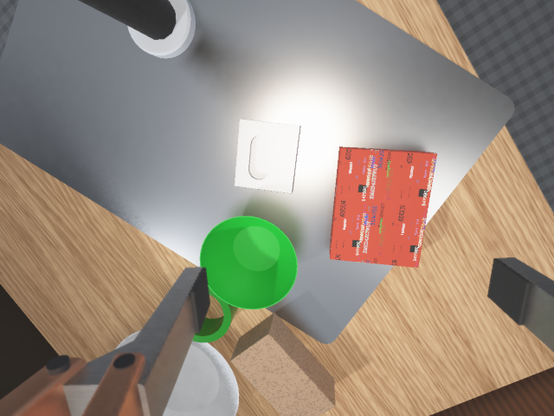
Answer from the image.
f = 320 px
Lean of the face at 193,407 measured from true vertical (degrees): 88
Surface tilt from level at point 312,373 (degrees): 89
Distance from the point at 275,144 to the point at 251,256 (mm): 177
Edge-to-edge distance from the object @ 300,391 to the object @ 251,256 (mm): 45
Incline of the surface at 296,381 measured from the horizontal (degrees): 0
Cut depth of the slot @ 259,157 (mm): 9
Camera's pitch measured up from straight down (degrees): 15
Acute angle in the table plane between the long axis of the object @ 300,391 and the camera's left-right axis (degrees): 49
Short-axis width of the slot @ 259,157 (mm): 29
